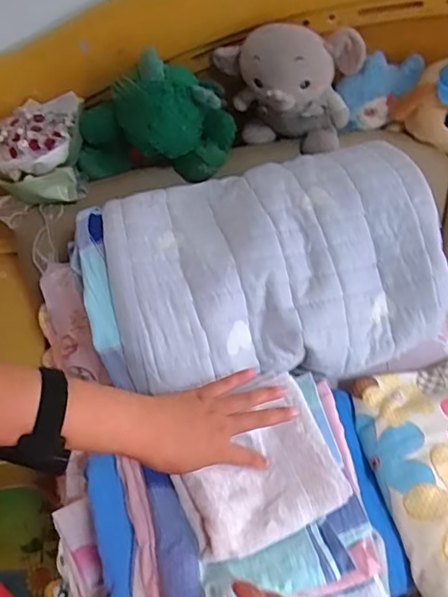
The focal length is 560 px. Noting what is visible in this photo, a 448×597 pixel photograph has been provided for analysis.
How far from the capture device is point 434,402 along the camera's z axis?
70.0 centimetres

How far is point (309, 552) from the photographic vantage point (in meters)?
0.541

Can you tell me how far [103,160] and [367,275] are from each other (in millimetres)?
488

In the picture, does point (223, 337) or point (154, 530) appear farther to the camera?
point (223, 337)

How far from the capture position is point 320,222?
706 millimetres

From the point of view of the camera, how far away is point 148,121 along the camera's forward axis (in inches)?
30.93

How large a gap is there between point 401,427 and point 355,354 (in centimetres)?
10.4

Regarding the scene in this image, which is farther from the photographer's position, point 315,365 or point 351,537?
point 315,365

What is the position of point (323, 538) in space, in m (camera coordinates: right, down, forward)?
(0.101, 0.245, 0.553)

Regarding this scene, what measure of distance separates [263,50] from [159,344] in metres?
0.459

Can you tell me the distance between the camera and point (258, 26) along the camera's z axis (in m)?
0.829

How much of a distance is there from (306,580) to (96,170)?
707mm

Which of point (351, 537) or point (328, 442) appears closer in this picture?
point (351, 537)

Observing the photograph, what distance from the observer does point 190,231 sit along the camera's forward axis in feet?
2.346

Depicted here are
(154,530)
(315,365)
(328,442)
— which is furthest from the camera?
(315,365)

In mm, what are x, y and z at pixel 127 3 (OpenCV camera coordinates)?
(-128, -395, 771)

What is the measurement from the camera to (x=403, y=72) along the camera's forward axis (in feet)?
3.023

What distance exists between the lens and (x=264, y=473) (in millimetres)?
588

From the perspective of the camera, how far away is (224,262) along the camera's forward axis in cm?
66.6

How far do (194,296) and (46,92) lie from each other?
460 millimetres

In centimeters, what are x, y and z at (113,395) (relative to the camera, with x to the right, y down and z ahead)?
(-9.5, 8.4, 47.9)

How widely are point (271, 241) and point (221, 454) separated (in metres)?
0.273

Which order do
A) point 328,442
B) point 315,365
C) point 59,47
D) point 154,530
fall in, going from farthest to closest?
1. point 59,47
2. point 315,365
3. point 328,442
4. point 154,530
